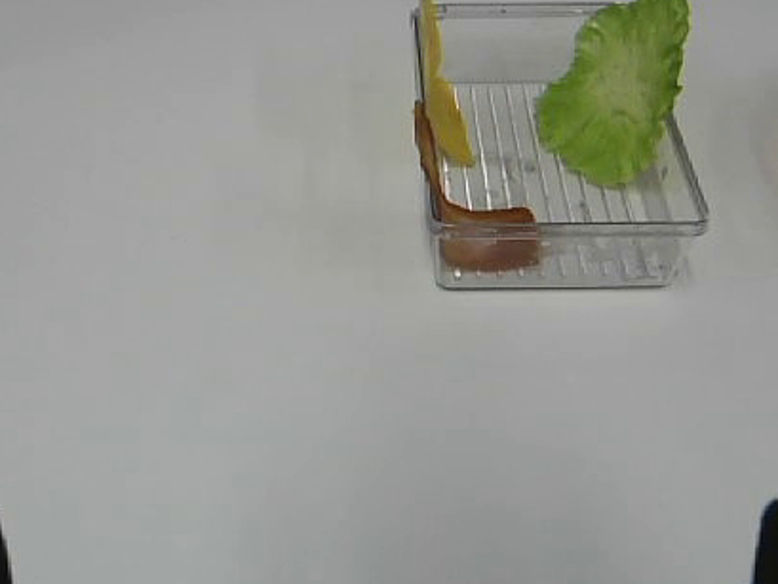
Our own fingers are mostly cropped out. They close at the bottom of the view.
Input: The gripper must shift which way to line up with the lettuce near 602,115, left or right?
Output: right
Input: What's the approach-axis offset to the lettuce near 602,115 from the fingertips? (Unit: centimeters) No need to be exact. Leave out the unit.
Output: 42
